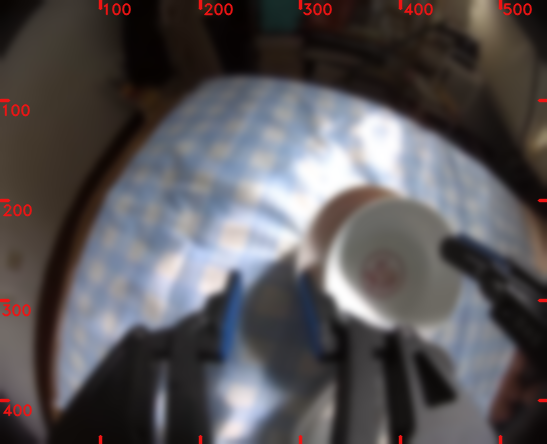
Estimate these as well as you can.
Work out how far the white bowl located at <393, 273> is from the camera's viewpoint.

15.6 cm

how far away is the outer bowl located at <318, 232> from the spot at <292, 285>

6.4 cm

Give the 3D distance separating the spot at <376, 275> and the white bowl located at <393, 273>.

1.6 cm

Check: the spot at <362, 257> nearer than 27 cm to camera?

yes

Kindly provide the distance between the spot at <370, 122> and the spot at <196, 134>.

27.2 cm

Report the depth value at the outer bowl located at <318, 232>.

15.2 cm

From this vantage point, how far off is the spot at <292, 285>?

18.8 cm

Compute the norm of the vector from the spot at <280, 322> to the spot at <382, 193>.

14.4 cm

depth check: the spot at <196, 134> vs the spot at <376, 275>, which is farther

the spot at <196, 134>

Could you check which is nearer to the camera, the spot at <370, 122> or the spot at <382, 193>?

the spot at <382, 193>

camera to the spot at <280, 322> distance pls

17.7 cm

